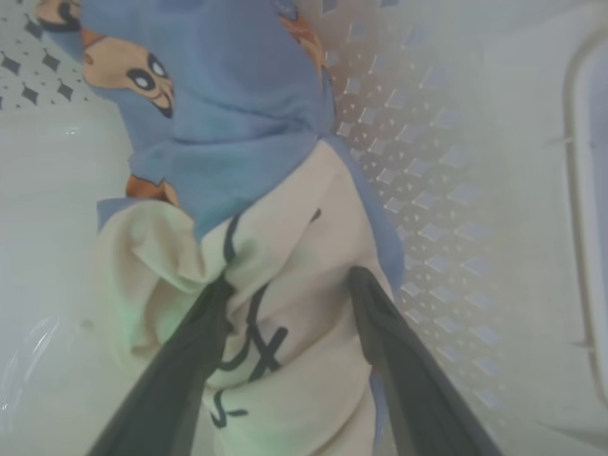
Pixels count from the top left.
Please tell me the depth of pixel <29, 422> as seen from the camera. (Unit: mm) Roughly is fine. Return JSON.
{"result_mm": 131}

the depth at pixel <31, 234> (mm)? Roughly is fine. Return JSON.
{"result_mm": 137}

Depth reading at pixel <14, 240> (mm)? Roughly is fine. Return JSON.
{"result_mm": 134}

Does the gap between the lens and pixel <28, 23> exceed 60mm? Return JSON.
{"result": true}

